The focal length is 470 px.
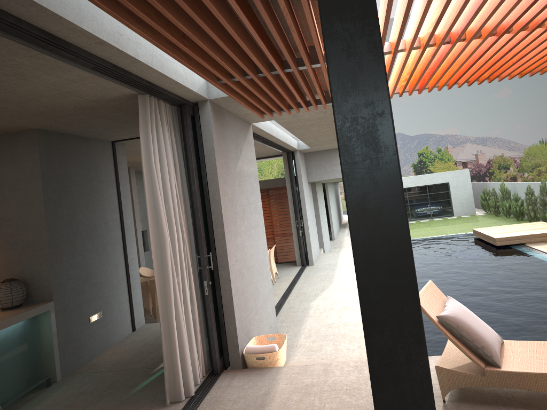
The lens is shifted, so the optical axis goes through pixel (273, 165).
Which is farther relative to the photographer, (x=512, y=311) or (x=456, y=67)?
(x=512, y=311)

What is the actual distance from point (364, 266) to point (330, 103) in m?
4.77

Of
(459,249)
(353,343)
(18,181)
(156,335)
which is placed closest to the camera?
(18,181)

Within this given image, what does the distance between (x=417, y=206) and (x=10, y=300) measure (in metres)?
27.0

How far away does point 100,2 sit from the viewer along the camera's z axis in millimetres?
2114

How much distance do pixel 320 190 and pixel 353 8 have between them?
59.8ft

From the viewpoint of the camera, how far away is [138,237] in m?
11.9

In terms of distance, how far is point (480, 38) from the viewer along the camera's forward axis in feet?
11.9

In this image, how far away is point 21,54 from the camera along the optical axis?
124 inches

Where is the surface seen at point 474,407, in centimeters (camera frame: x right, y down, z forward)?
(155, 187, 365)

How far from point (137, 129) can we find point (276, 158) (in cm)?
912

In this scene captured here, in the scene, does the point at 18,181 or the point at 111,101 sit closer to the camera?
the point at 111,101

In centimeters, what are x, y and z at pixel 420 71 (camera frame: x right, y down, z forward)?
(141, -91, 455)

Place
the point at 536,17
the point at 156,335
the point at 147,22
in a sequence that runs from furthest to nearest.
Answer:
the point at 156,335 → the point at 536,17 → the point at 147,22

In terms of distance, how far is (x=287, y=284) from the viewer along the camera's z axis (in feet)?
35.4

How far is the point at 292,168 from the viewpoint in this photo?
13.3 m

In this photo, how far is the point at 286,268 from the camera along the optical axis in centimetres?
1307

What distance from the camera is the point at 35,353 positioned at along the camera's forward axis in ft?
17.5

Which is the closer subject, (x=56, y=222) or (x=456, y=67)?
(x=456, y=67)

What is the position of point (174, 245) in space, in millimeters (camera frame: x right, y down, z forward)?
(-985, 799, 4716)

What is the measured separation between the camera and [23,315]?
502 centimetres

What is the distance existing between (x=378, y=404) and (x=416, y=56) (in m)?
3.40

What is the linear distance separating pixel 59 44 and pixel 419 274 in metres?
9.10
